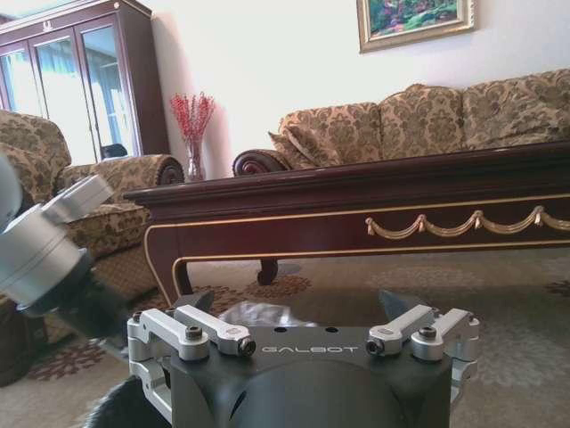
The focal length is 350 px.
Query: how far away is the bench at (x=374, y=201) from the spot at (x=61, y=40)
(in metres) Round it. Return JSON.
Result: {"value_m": 3.3}
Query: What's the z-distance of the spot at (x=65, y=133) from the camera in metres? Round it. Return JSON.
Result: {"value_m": 3.0}
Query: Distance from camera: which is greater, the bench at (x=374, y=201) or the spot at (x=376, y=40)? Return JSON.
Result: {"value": "spot at (x=376, y=40)"}
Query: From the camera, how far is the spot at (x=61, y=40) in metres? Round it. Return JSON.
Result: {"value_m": 2.9}
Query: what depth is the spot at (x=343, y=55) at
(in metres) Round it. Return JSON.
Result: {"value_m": 2.7}
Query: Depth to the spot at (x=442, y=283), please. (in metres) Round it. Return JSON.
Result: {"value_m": 1.4}
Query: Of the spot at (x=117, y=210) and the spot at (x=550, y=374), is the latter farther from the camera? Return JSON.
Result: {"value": false}
